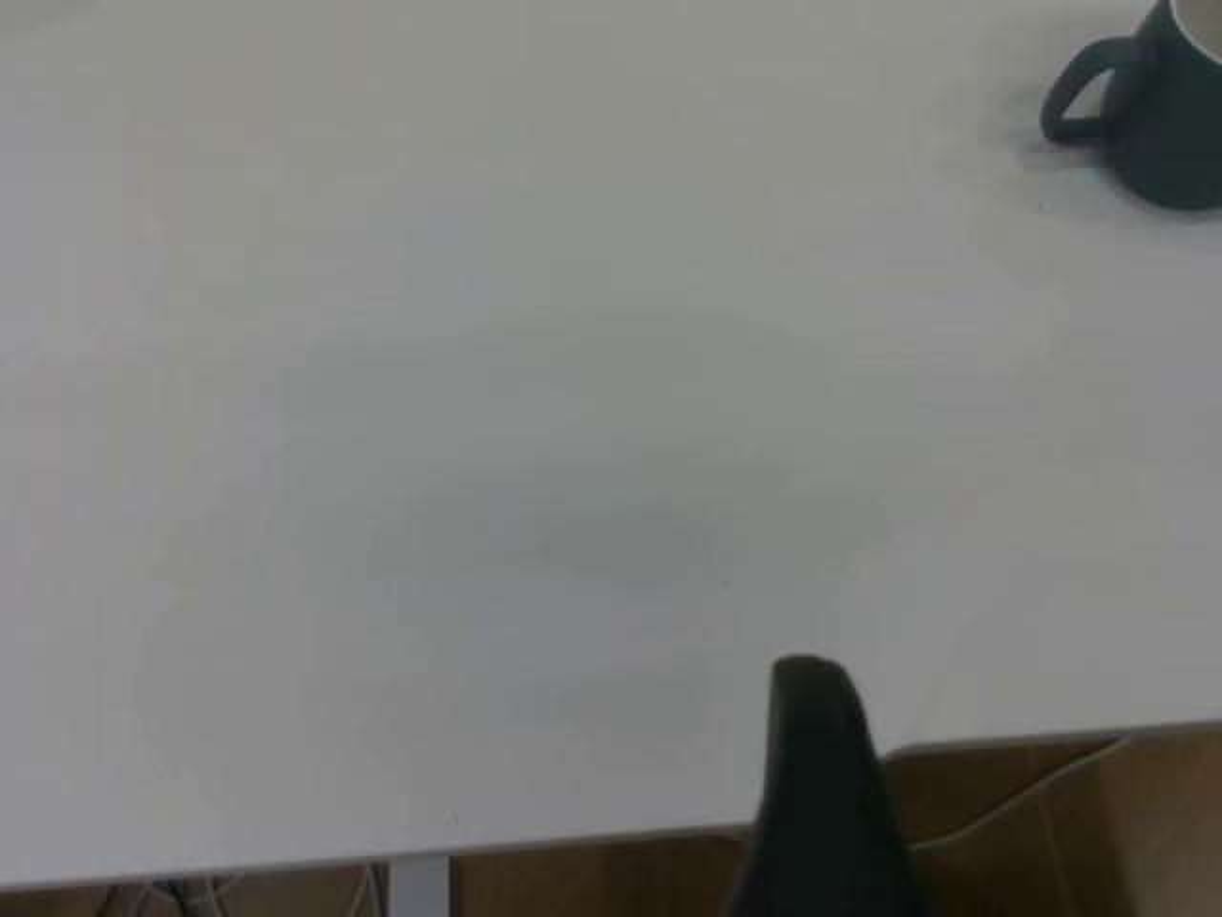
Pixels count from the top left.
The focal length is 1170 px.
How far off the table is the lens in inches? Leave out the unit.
18.4

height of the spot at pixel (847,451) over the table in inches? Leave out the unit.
0.0

